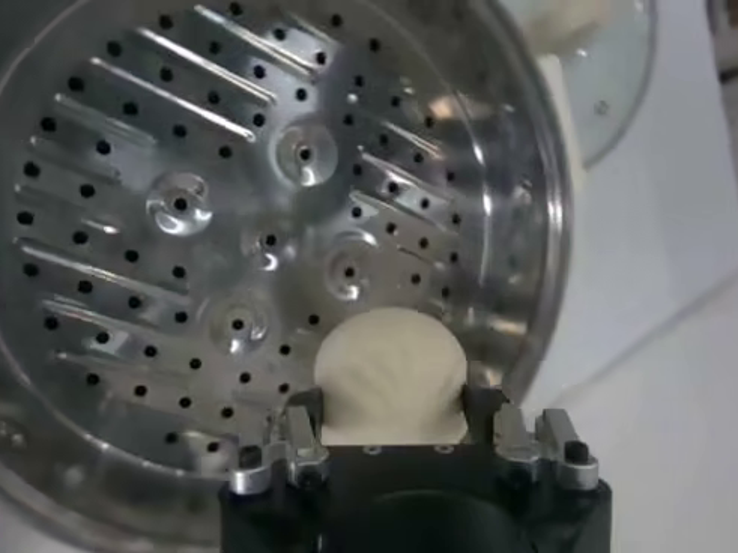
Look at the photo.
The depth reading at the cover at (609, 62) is 51.8 cm.
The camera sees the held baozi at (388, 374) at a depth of 22.8 cm.
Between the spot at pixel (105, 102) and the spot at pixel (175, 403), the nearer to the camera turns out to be the spot at pixel (105, 102).
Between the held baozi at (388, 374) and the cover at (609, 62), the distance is 46.6 cm.
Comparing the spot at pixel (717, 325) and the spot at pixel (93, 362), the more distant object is the spot at pixel (717, 325).
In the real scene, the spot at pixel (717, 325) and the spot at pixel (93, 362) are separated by 65.0 cm, point to point.
